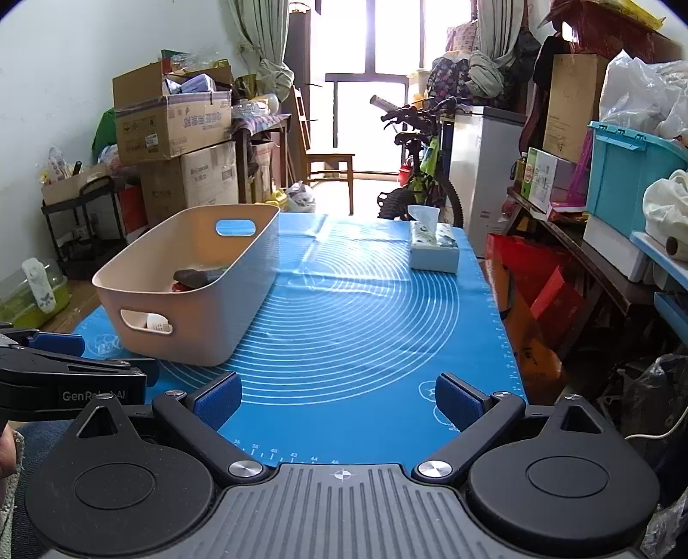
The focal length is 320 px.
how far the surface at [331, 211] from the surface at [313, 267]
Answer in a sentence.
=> That's roughly 70.1 inches.
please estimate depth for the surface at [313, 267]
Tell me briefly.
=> Roughly 23.4 inches.
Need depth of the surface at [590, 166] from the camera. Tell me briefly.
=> Maybe 28.0 inches.
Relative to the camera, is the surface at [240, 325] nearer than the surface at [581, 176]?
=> yep
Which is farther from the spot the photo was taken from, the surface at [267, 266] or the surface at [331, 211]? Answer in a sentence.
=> The farther one is the surface at [331, 211].
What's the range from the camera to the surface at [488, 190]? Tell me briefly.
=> 57.6 inches.
